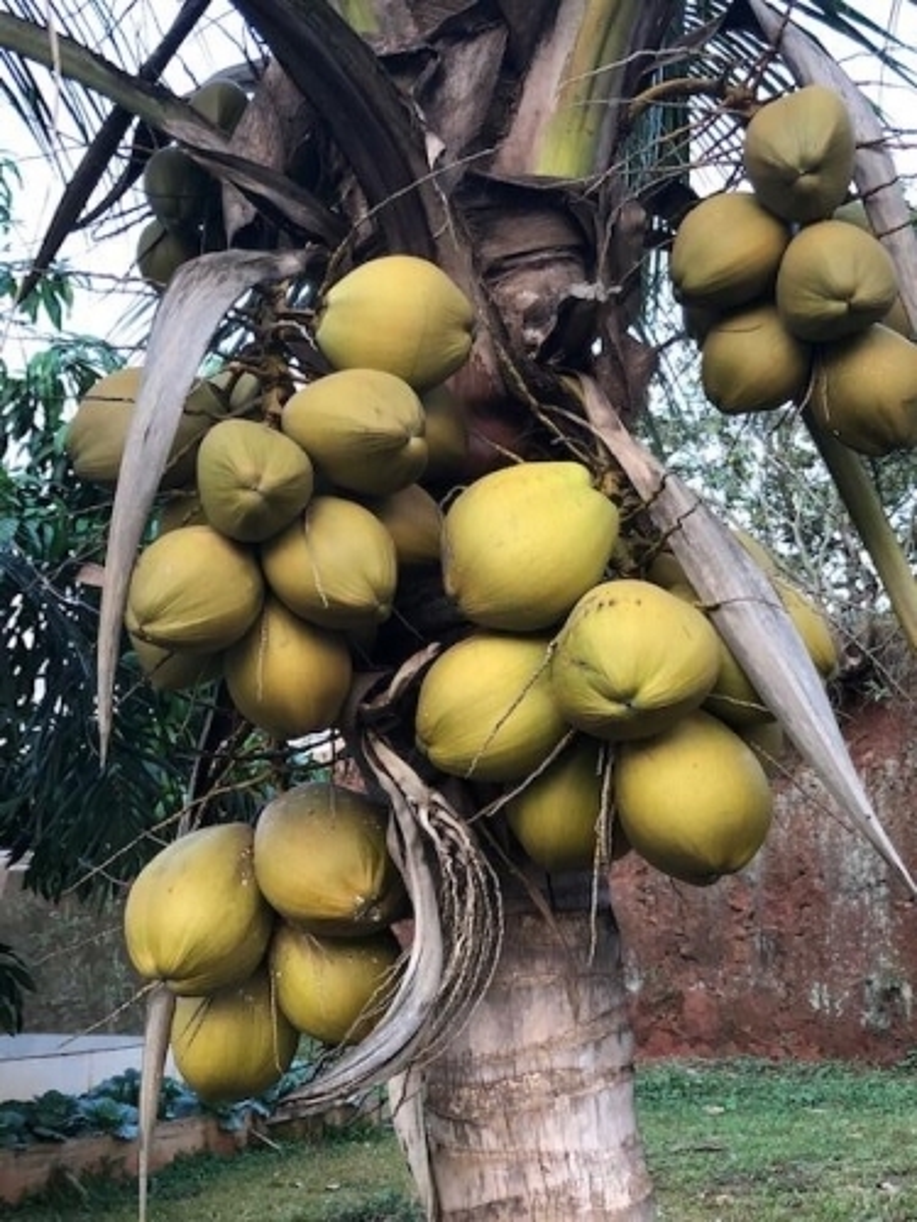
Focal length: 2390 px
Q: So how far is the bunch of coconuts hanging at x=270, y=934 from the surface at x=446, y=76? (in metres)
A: 1.240 metres
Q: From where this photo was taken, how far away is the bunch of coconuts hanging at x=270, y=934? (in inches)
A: 122.3 inches
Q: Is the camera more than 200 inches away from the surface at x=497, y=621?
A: No
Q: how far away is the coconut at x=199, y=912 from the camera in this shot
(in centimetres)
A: 300.6 centimetres
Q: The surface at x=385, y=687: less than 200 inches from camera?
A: Yes
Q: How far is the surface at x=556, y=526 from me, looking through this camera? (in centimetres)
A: 294.9 centimetres
